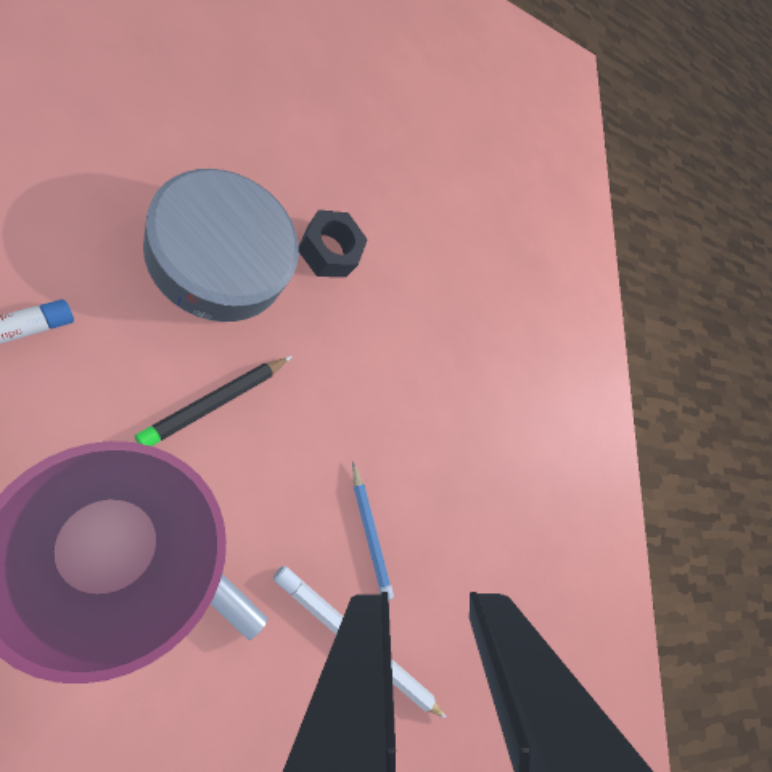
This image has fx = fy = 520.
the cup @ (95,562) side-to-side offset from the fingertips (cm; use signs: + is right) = -14.5
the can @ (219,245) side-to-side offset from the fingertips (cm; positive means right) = -9.5
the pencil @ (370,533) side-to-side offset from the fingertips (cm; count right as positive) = -1.2
